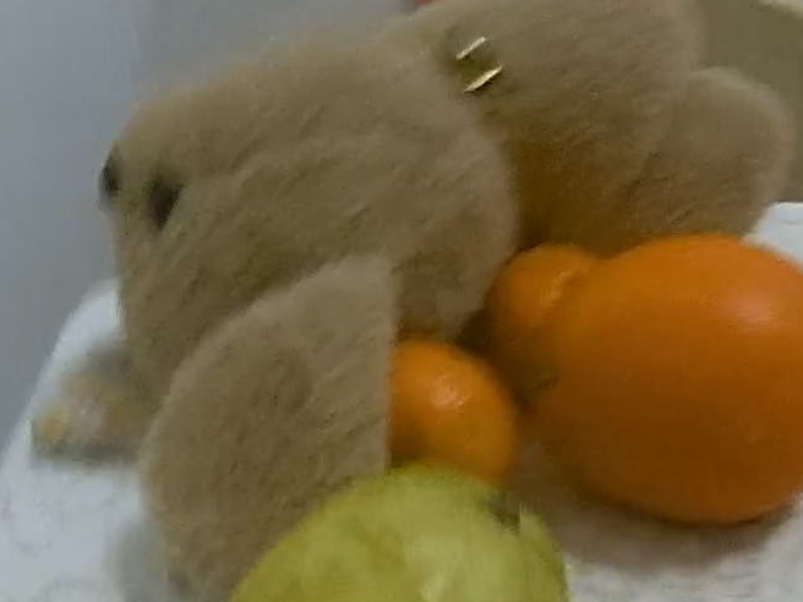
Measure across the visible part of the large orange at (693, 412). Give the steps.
Real span ≈ 6.7 cm
Opposite edges: (677, 521), (719, 237)
Span in pixels = √((719 − 677)² + (521 − 237)²) = 287 px
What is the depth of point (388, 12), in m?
1.469
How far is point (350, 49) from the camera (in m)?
0.220
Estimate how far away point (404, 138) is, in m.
0.219
